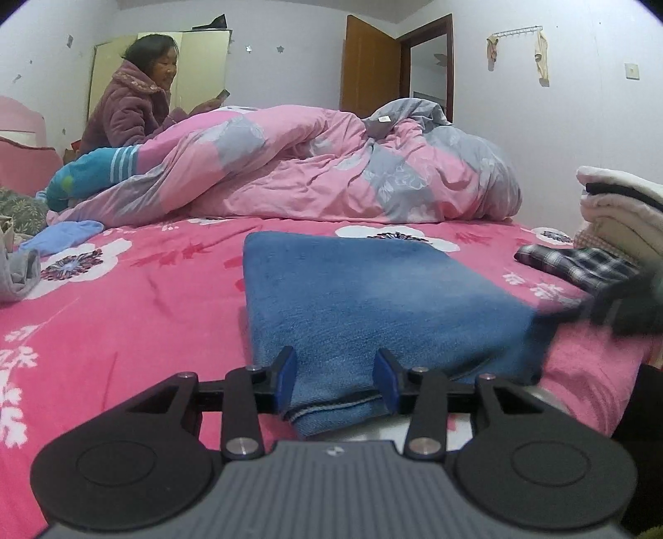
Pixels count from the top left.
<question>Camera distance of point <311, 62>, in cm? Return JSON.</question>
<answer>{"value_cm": 222.0}</answer>
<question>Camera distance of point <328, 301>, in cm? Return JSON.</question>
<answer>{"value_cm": 20.0}</answer>
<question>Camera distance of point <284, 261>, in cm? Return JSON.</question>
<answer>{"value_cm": 23.8}</answer>
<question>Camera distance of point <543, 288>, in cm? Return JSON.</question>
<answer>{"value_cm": 36.2}</answer>
